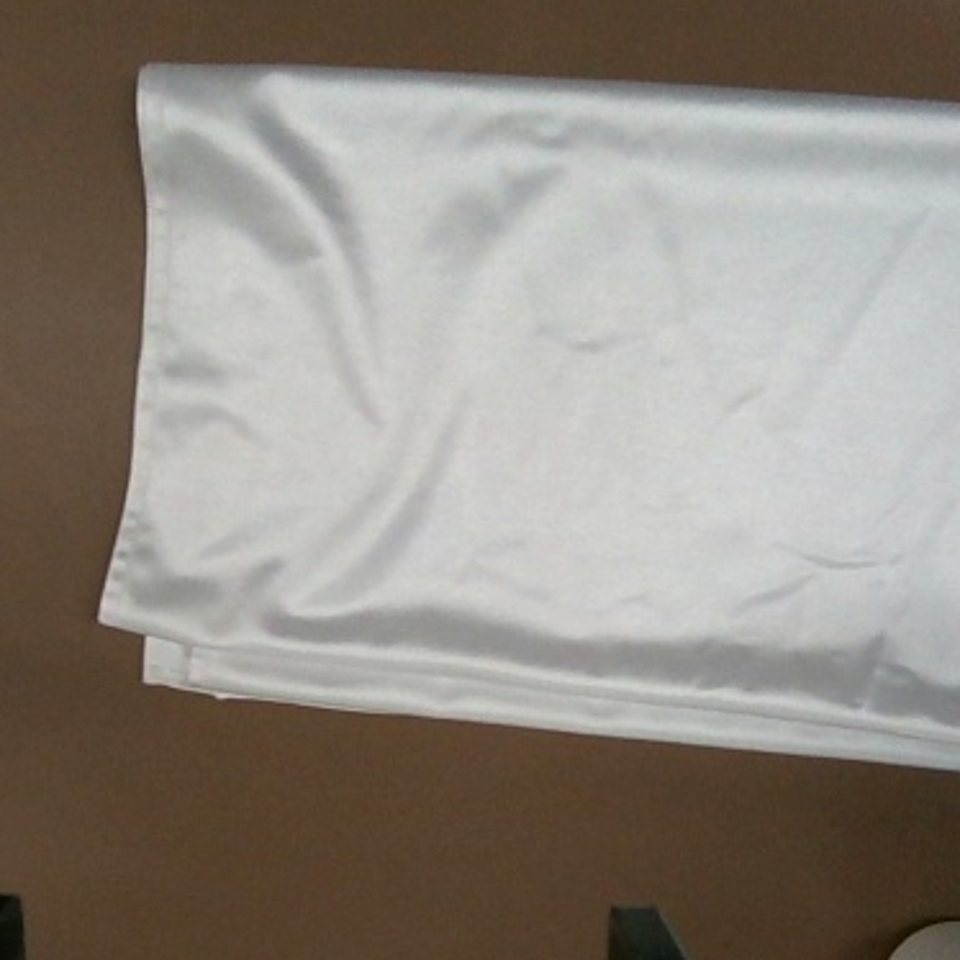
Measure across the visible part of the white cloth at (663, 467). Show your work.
Real size ≈ 34.8 cm
Edge pixels: (644, 734), (691, 92)
Size in the image = sqrt((691 - 644)^2 + (734 - 92)^2) = 644 px
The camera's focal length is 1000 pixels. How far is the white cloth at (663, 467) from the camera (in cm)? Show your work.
Distance from the camera = focal length * real size / size in the image = 1000 * 34.8 / 644 = 54.0 cm
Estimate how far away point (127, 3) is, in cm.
54.8
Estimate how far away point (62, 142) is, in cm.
56.1
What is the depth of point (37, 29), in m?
0.554
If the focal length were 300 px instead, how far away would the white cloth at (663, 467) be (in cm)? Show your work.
Distance from the camera = focal length * real size / size in the image = 300 * 34.8 / 644 = 16.2 cm
